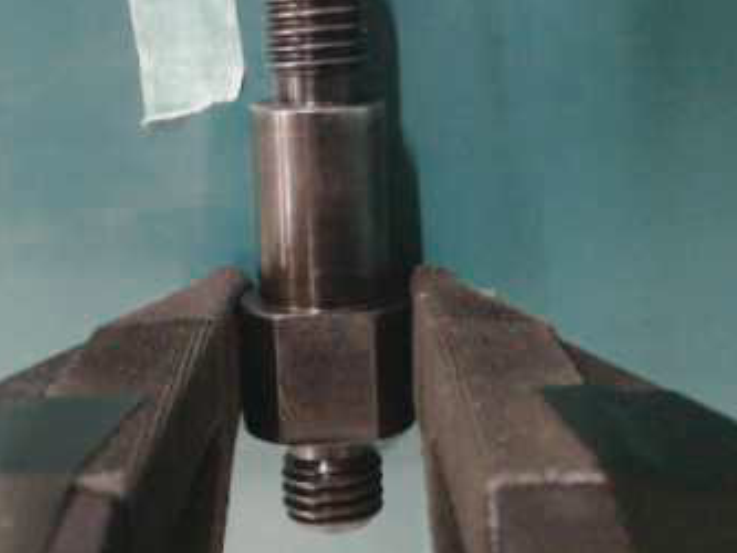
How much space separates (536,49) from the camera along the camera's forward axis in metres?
0.140

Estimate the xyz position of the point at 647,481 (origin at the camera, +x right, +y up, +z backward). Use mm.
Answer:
(16, -12, -82)

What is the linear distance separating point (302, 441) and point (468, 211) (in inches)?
1.22

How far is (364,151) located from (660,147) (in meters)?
0.031

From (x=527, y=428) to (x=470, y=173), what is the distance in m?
0.055

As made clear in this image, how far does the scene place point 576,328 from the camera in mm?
149

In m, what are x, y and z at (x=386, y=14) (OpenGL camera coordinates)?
(0.002, 0.026, -0.140)

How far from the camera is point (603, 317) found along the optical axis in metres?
0.148

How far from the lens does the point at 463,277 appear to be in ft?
0.484

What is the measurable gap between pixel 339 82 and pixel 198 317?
1.39 inches

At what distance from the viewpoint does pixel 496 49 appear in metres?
0.141

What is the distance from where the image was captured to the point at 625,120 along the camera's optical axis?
5.61 inches

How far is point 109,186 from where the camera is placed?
146mm

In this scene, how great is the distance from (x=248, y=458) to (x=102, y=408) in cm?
6.3

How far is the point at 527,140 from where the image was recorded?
0.143 metres

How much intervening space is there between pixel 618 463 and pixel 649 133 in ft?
0.210

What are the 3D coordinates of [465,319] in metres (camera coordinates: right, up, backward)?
(0.009, -0.004, -0.129)

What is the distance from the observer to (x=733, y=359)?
0.149 m
